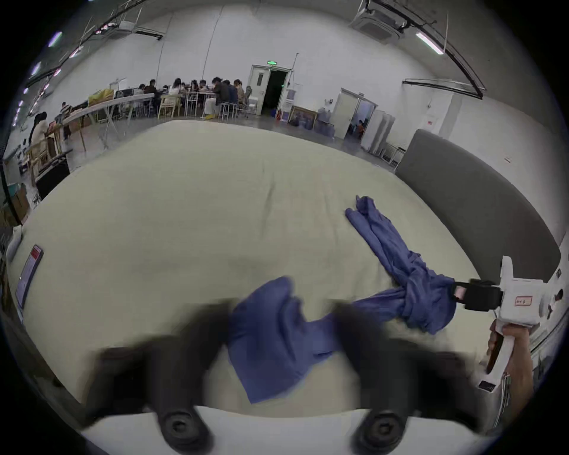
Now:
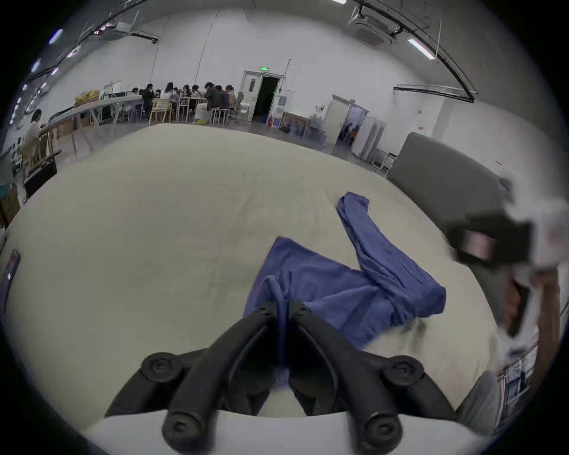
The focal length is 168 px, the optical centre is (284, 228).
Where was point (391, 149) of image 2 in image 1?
[400, 143]
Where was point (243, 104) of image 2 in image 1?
[251, 98]
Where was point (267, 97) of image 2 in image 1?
[275, 91]
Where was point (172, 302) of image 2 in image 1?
[214, 282]
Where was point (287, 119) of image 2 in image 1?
[296, 112]
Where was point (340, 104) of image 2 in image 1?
[349, 98]
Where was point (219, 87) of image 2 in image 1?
[227, 82]
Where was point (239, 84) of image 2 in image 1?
[247, 78]
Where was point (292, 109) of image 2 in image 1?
[300, 103]
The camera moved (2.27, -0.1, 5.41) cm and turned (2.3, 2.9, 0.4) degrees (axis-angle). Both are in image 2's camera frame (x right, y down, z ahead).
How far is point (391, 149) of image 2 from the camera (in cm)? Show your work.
In image 1: (400, 143)
Lens distortion: too large to triangulate
Depth ≈ 658.6 cm
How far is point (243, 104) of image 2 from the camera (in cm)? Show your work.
In image 1: (251, 98)
Lens distortion: too large to triangulate
Depth ≈ 521.6 cm
